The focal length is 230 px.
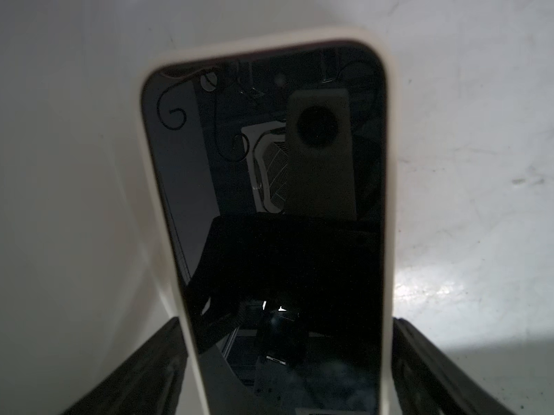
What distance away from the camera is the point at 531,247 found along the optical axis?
95mm

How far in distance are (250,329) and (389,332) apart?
63 millimetres

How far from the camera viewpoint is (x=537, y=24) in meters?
0.07

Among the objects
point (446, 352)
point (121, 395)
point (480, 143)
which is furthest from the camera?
point (446, 352)

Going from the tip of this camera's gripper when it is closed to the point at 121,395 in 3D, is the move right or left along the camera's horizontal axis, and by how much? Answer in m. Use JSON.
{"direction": "left", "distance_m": 0.045}

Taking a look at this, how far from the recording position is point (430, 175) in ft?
0.30

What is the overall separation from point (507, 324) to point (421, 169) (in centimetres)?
8.5

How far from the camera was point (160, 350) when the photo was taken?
0.263 feet

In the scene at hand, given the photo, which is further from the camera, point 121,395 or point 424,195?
point 424,195

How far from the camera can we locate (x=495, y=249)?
3.84 inches

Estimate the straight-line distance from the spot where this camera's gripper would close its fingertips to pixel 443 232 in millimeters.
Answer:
78

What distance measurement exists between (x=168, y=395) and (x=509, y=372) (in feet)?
0.52

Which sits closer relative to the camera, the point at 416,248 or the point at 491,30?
the point at 491,30

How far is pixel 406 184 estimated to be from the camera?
0.10 metres

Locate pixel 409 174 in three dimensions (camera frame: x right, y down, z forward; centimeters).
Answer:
(5.5, -1.3, 9.4)

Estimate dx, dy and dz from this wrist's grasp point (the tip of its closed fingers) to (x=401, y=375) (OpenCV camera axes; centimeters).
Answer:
(4.2, 1.1, -1.0)

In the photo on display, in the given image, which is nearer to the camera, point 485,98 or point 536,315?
point 485,98

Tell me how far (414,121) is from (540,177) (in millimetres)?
54

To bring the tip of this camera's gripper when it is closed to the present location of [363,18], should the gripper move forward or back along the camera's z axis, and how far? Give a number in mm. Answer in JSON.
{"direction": "back", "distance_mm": 17}

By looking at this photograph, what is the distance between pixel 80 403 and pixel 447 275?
5.35 inches

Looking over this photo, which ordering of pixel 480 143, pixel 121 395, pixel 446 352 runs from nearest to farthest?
pixel 121 395, pixel 480 143, pixel 446 352

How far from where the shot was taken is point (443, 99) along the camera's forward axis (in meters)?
0.08

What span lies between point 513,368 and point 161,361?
0.16m

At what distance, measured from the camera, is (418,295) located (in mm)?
110

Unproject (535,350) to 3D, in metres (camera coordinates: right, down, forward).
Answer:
(0.126, 0.065, 0.109)

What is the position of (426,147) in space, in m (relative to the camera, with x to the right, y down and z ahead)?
(0.060, -0.023, 0.090)

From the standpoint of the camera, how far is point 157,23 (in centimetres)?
8.8
